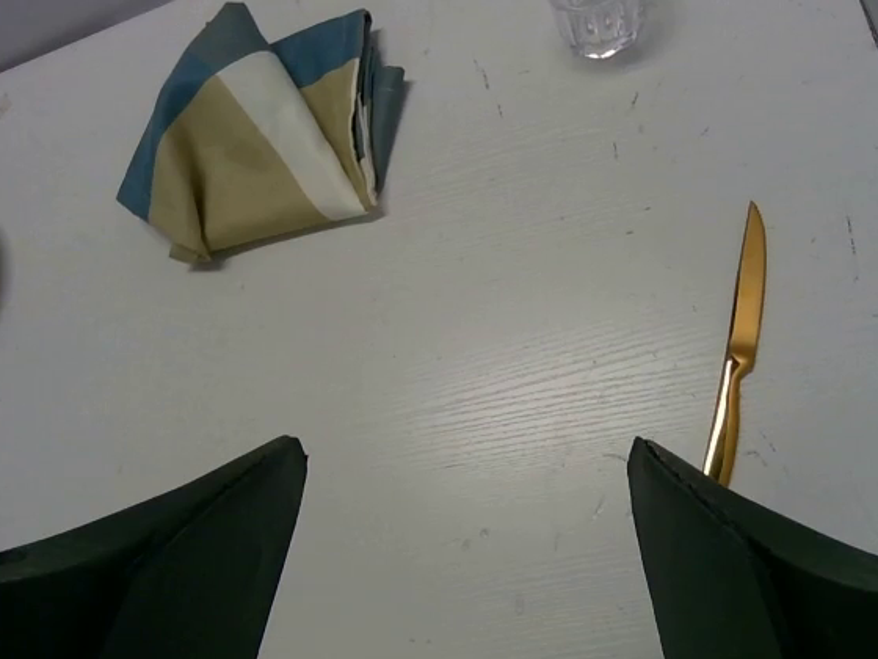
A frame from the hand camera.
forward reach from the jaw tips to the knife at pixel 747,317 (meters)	0.20
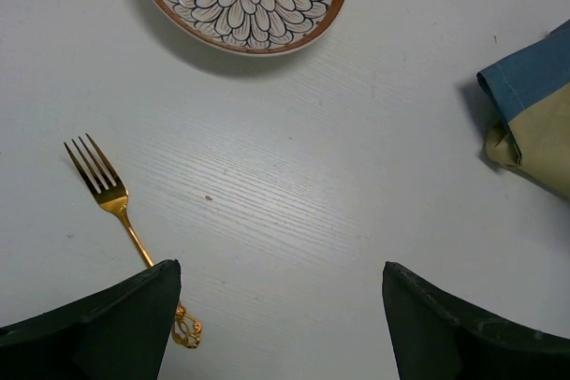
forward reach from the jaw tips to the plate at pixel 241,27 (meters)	0.29
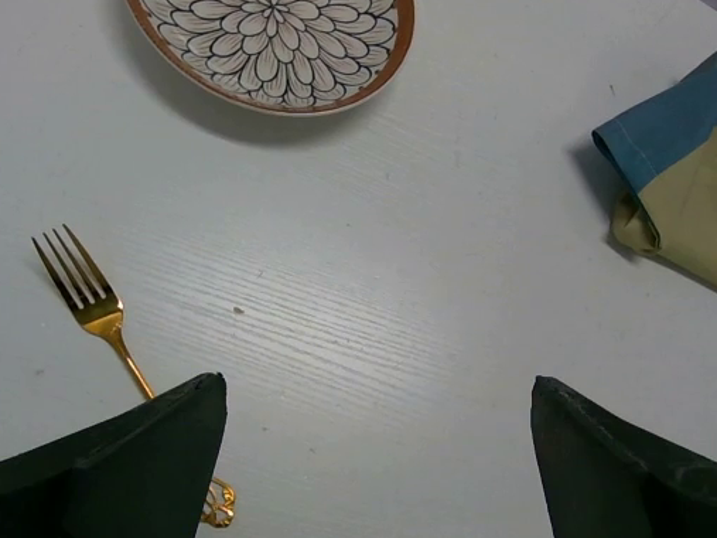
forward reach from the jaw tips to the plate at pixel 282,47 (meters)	0.33
